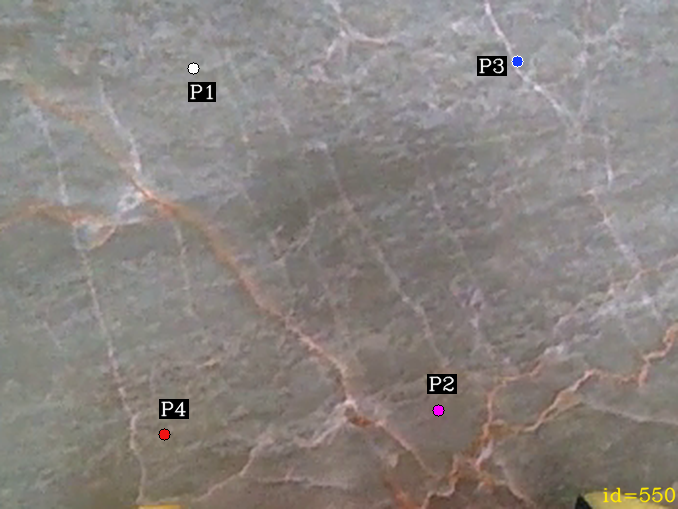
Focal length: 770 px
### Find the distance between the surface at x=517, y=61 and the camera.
9.1 cm from the camera.

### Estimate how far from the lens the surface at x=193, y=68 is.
About 9.2 cm from the camera.

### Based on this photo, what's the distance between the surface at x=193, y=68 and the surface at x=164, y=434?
That's roughly 4.4 cm.

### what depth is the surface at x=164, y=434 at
9.5 cm.

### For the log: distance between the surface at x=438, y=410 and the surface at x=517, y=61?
4.4 cm or so.

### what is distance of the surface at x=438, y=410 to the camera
It's roughly 9.3 cm from the lens.

